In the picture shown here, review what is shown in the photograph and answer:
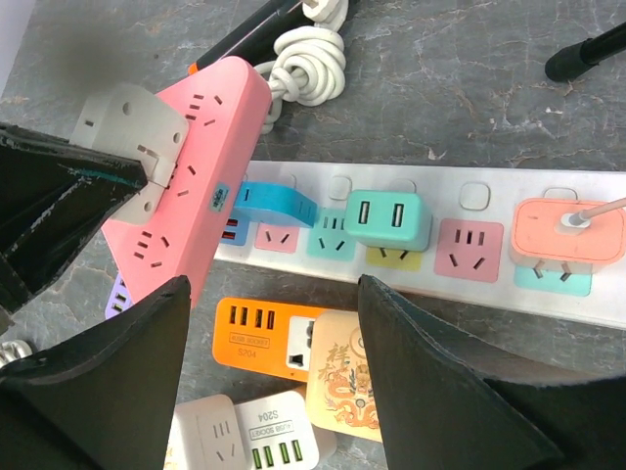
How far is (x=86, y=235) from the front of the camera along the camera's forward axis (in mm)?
176

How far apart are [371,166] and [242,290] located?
14.3 centimetres

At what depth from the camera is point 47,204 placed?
6.20 inches

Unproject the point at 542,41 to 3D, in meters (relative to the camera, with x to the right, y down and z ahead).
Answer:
(0.146, -0.123, 0.281)

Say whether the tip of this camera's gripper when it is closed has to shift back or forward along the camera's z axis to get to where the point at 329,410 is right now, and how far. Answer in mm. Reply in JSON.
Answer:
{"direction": "forward", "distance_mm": 52}

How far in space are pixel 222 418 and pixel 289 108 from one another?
0.791 ft

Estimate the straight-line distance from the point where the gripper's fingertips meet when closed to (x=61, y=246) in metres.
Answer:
0.094

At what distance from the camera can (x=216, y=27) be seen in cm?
40.0

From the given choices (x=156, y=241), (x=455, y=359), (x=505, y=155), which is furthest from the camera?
(x=505, y=155)

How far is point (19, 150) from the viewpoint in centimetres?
14.0

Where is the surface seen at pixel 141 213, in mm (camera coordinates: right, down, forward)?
(-93, -11, 222)

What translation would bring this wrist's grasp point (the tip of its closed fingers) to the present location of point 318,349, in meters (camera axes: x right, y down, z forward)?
(0.016, 0.039, 0.061)

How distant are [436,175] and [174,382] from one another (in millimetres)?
199

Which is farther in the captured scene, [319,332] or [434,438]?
[319,332]

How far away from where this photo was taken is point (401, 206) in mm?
224

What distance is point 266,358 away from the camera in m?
0.286

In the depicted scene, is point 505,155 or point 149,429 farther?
point 505,155

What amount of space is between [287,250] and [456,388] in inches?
8.98

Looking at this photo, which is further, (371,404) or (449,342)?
(371,404)

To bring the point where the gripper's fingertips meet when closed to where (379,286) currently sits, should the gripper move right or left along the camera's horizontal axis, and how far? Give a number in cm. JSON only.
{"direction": "right", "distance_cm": 3.4}

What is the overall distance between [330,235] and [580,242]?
0.140 m

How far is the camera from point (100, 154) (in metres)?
0.178

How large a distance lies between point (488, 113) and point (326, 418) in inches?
8.54

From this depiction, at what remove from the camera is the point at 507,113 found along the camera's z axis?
0.925 feet

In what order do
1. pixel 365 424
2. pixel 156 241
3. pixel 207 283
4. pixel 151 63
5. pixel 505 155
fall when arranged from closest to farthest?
pixel 365 424, pixel 156 241, pixel 505 155, pixel 207 283, pixel 151 63

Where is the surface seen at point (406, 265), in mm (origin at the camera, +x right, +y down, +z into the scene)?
(56, 19, 261)

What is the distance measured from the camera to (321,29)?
0.301m
